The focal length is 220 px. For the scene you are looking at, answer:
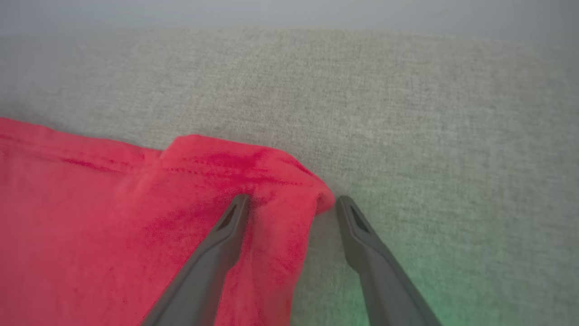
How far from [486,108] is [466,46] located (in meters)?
0.040

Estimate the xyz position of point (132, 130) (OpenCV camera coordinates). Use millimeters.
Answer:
(-88, -18, 125)

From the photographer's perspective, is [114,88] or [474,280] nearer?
[474,280]

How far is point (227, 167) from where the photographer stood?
4.27 inches

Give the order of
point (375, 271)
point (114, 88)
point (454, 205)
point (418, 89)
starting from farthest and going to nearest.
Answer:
1. point (114, 88)
2. point (418, 89)
3. point (454, 205)
4. point (375, 271)

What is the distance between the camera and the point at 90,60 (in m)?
0.151

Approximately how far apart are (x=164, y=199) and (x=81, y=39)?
0.160 meters

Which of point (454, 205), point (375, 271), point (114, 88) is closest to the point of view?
point (375, 271)

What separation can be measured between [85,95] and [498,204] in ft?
0.757

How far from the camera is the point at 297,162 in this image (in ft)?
0.343

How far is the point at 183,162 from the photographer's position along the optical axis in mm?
110

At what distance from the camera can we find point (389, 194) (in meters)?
0.096

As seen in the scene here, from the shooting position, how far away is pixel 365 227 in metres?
0.083

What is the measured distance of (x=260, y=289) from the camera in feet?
0.297

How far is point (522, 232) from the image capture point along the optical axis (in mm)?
85

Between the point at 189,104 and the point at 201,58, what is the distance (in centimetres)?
3.4

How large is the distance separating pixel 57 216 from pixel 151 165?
0.186 ft

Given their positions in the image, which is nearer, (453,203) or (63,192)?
(453,203)

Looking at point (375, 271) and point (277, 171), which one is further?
point (277, 171)

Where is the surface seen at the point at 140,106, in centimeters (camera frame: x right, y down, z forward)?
(-8.7, -3.3, 13.0)

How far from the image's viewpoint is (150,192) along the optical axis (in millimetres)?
107

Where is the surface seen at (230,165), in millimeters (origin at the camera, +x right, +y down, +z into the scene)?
(-28, 1, 109)

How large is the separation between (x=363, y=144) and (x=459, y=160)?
4.1 centimetres
